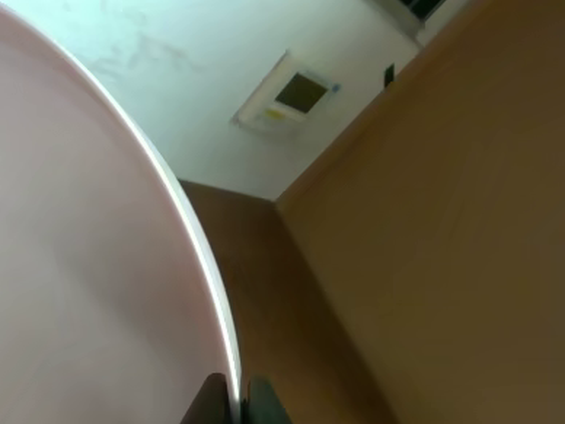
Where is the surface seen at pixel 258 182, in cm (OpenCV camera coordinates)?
(-4.5, -5.2, 85.1)

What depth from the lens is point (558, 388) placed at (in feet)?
2.011

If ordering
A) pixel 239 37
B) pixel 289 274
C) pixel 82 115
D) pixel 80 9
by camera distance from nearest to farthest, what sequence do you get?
1. pixel 82 115
2. pixel 80 9
3. pixel 239 37
4. pixel 289 274

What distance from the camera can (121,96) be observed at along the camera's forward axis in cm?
57.4

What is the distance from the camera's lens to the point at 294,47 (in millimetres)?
647

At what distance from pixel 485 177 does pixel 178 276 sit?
67.3cm

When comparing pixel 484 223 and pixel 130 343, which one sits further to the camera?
pixel 484 223

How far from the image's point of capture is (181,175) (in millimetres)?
739

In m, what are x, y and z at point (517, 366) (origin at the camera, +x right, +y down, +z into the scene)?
(0.305, 0.202, 0.641)

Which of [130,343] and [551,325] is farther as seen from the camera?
[551,325]

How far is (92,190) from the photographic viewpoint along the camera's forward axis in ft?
0.320

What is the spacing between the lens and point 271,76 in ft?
2.169

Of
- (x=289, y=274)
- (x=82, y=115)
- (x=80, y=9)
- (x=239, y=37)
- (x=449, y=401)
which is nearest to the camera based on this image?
(x=82, y=115)

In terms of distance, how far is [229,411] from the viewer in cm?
7.8

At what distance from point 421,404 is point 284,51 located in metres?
0.538

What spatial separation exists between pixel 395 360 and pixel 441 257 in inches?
6.79

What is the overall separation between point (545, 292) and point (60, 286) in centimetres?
65.9

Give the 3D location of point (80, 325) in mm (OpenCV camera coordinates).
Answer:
(-48, 27, 107)

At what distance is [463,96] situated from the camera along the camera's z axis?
0.726m

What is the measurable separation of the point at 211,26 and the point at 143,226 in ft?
1.711

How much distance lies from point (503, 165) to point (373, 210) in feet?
0.649

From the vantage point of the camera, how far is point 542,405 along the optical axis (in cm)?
62.1

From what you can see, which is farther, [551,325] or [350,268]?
[350,268]
